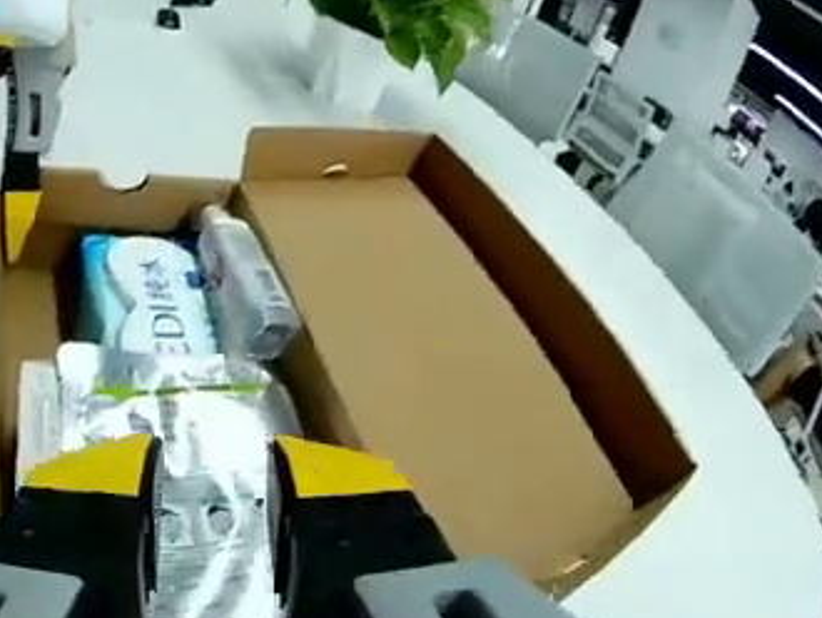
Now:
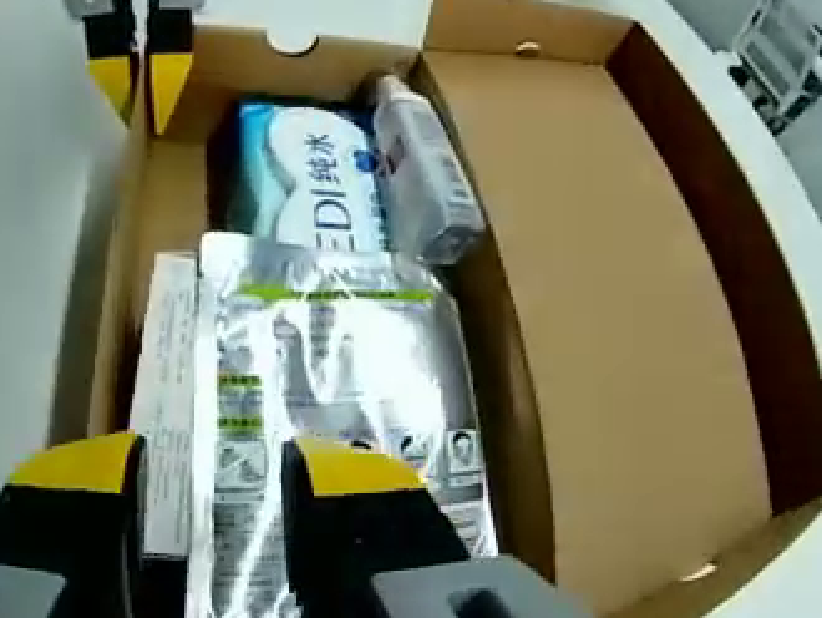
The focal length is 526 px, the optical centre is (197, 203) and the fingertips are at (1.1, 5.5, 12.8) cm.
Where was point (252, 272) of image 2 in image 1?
[104, 376]
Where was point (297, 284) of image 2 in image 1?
[143, 384]
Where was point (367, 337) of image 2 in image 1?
[210, 423]
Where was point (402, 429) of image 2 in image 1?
[253, 493]
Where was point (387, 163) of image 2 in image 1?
[213, 279]
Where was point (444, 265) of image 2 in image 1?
[270, 359]
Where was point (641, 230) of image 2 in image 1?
[450, 310]
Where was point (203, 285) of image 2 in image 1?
[63, 388]
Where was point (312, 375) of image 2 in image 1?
[166, 455]
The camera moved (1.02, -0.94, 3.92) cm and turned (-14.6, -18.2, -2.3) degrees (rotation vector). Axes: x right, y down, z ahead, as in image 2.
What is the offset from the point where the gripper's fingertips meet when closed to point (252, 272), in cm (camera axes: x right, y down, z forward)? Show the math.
Match in image 1: (104, 376)
Lens distortion: too large to triangulate
Depth ~ 20.6 cm
Right of the camera = (x - centre x) * depth / focal length = (252 - 197) * 20.6 / 526 = 2.2 cm
Down from the camera = (y - centre y) * depth / focal length = (272 - 203) * 20.6 / 526 = 2.7 cm
Offset = (right, down, depth) - fingertips = (2.2, 2.7, 20.6) - (1.1, 5.5, 12.8) = (1.1, -2.8, 7.8) cm
Between the fingers? no
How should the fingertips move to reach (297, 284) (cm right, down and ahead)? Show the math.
Match in image 1: (143, 384)
Lens distortion: too large to triangulate
Depth ~ 20.6 cm
Right of the camera = (x - centre x) * depth / focal length = (297 - 197) * 20.6 / 526 = 3.9 cm
Down from the camera = (y - centre y) * depth / focal length = (284 - 203) * 20.6 / 526 = 3.2 cm
Offset = (right, down, depth) - fingertips = (3.9, 3.2, 20.6) - (1.1, 5.5, 12.8) = (2.8, -2.3, 7.8) cm
Between the fingers? no
